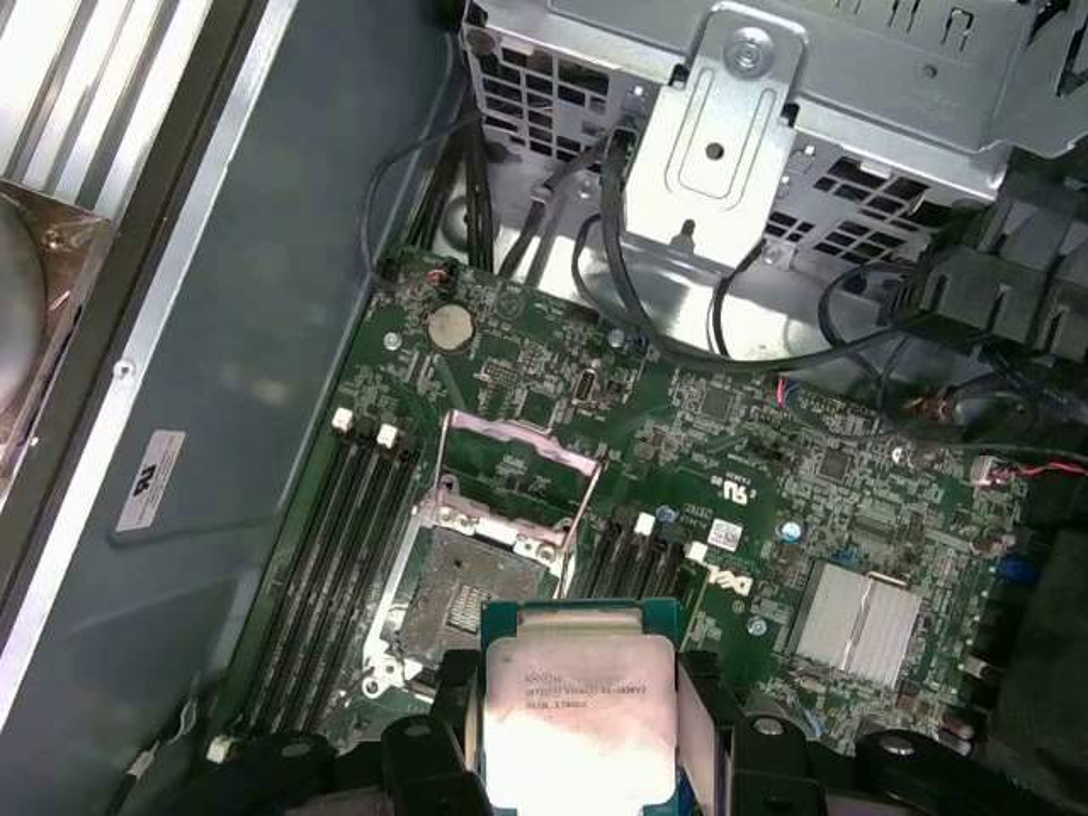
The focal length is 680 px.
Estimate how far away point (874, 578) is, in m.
0.289
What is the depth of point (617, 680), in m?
0.151
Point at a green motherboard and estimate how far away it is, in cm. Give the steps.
Location: (726, 509)
Edges: (300, 483), (945, 708)
Apparent size = √((945 − 300)² + (708 − 483)²) = 683 px
Actual size ≈ 29.9 cm
Depth = focal length × actual size / apparent size = 680 × 29.9 / 683 = 29.8 cm
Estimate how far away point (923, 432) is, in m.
0.292
